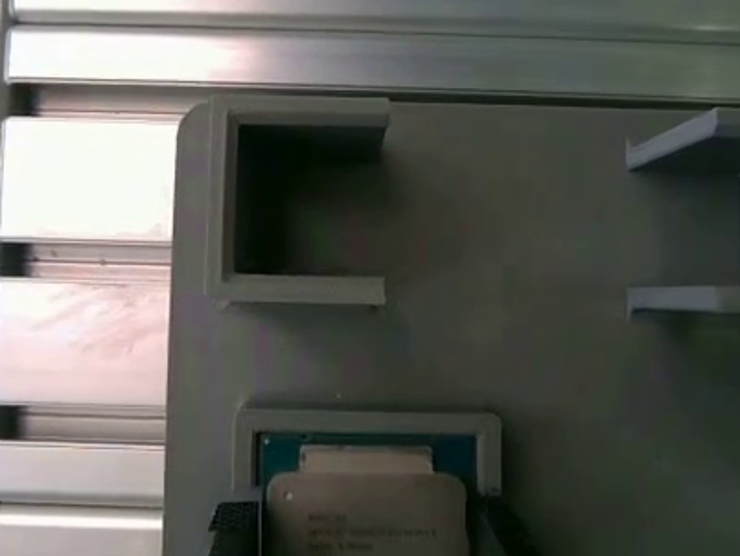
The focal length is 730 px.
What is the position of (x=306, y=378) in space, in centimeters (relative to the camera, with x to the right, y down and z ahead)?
(-1.5, 2.3, 17.1)

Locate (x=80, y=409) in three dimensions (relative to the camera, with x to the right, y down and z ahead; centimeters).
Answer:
(-7.1, 3.2, 17.6)

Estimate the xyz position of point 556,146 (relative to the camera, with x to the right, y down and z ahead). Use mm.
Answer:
(44, -32, 176)

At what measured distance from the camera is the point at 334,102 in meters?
0.136

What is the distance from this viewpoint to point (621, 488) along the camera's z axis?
0.176 metres

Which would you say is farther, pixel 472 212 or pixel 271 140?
pixel 472 212

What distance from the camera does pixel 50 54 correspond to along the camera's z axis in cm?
17.5

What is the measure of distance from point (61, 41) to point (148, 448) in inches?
4.07

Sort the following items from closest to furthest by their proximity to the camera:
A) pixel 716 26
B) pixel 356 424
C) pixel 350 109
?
pixel 350 109, pixel 356 424, pixel 716 26

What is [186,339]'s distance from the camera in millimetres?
170

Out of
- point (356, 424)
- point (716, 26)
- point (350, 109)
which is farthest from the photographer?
point (716, 26)

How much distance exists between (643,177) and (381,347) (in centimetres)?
7.4

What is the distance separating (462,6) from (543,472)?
0.115 metres

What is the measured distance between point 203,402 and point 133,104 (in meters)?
0.076

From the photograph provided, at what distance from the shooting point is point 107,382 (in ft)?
0.576

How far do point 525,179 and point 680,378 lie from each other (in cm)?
5.9

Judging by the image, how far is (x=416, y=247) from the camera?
6.84 inches

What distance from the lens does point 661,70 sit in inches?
7.25

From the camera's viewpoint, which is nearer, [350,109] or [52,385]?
[350,109]

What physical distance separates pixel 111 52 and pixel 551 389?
135mm

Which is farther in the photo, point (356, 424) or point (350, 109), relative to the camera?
point (356, 424)

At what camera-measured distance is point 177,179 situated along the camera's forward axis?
17.2cm

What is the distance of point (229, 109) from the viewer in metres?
0.133
